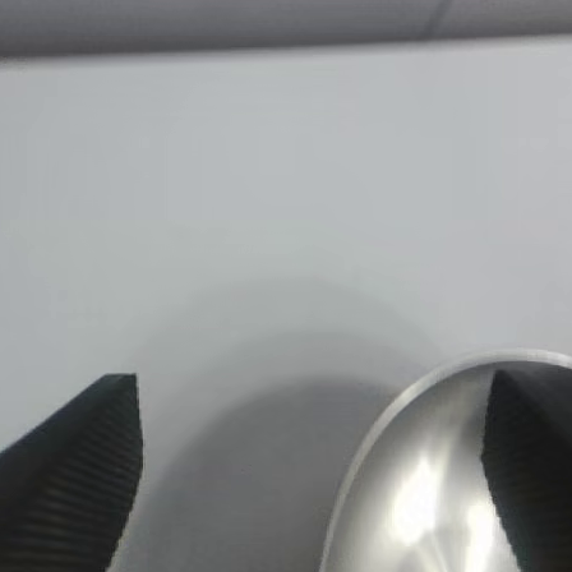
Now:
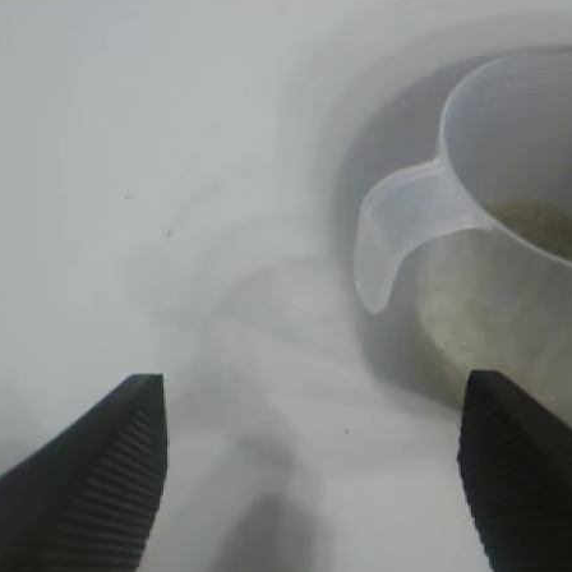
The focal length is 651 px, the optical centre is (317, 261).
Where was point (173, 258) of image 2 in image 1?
out of view
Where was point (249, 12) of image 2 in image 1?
[87, 372]
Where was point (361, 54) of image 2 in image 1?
[178, 430]
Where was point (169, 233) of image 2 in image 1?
out of view
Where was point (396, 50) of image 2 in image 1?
[208, 426]
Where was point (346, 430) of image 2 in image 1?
out of view
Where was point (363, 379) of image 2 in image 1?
out of view
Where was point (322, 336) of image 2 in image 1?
out of view
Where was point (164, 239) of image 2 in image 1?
out of view
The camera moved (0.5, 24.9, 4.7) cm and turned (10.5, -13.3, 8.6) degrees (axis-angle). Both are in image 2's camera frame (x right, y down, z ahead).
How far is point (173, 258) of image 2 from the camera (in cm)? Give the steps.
In image 1: out of view, so can't triangulate
Depth by eye ≈ 22.2 cm
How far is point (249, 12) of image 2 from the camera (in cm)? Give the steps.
In image 1: (87, 372)
Lens distortion: small
With the camera's turn undone = (87, 372) rotated by (-10.5, 13.3, -8.6) degrees = (267, 514)
Disparity in y = 514 − 12 = 502 px
Pixels from centre = 514 − 261 = 253 px
Depth = (focal length × move down − pixels from centre × move ahead) ÷ disparity = (651 × 24.9 − 253 × 4.7) ÷ 502 = (16209.9 − 1189.1) ÷ 502 = 15020.8 ÷ 502 = 29.9 cm
